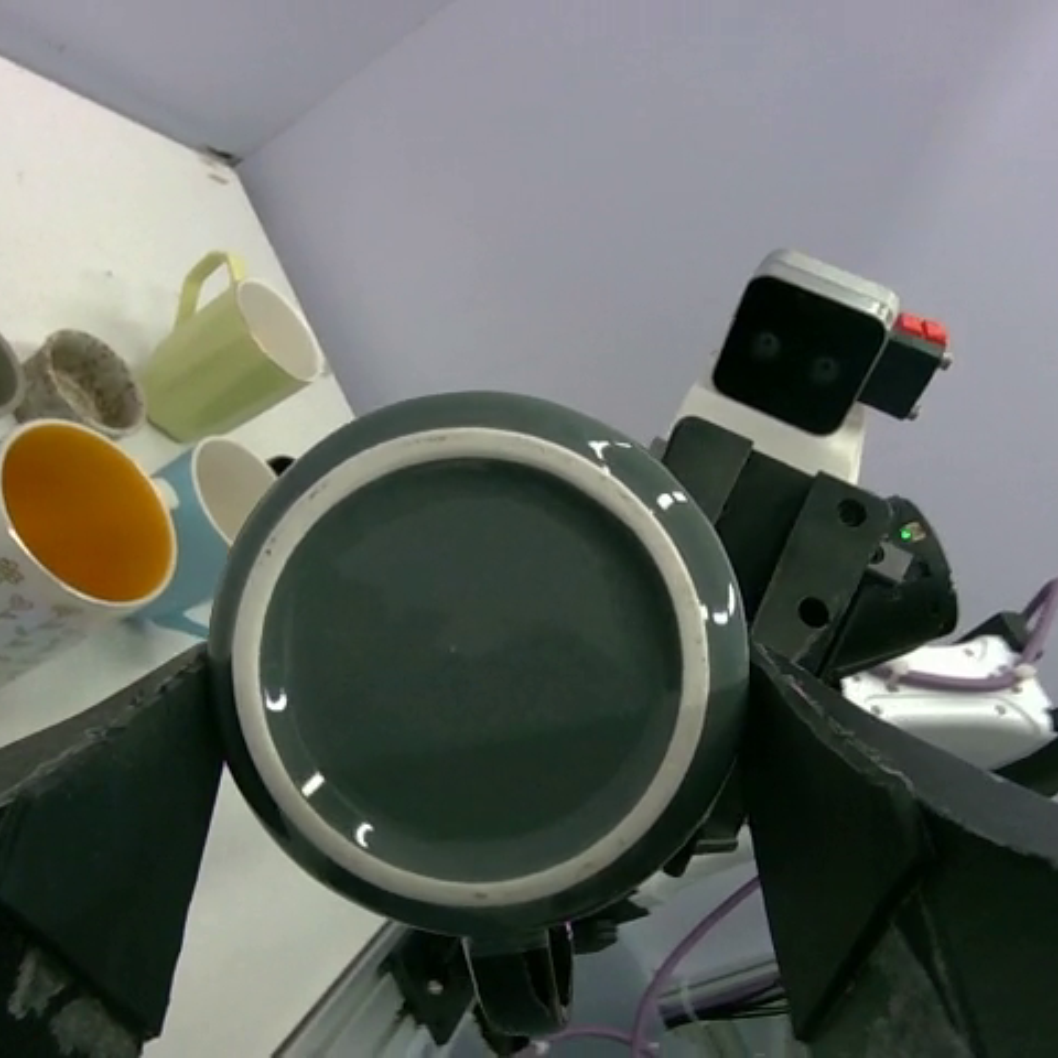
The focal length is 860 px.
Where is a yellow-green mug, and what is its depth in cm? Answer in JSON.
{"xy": [236, 353], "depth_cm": 57.0}
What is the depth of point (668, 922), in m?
0.91
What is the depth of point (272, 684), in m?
0.13
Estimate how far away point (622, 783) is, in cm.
12.9
